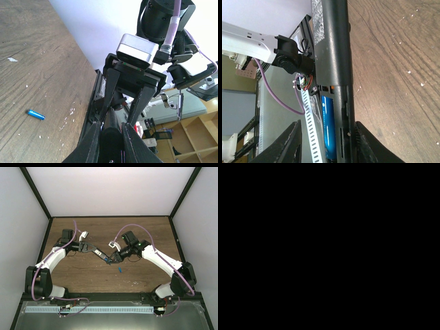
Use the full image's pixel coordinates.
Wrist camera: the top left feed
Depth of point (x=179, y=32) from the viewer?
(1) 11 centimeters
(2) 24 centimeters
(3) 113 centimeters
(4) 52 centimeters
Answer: (2)
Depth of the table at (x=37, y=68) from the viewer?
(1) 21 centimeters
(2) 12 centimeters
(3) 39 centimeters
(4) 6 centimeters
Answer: (3)
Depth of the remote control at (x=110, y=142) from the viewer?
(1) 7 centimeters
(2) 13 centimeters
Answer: (1)
